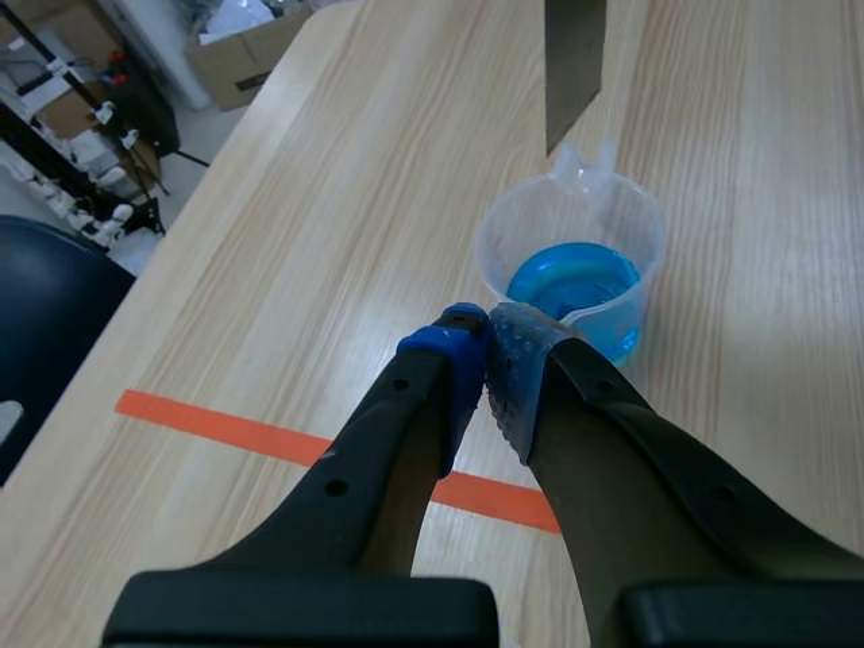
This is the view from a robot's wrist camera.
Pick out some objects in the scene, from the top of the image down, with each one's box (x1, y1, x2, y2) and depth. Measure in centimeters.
- gray metal blade: [545, 0, 606, 154]; 17.1 cm
- black tripod stand: [0, 3, 209, 234]; 158.3 cm
- cardboard box: [188, 4, 312, 111]; 200.6 cm
- cardboard box: [38, 82, 107, 139]; 177.7 cm
- cardboard box: [122, 139, 161, 197]; 186.3 cm
- clear plastic measuring cup: [474, 143, 666, 363]; 31.8 cm
- dark blue chair: [0, 216, 135, 485]; 53.3 cm
- orange tape strip: [115, 390, 560, 533]; 29.5 cm

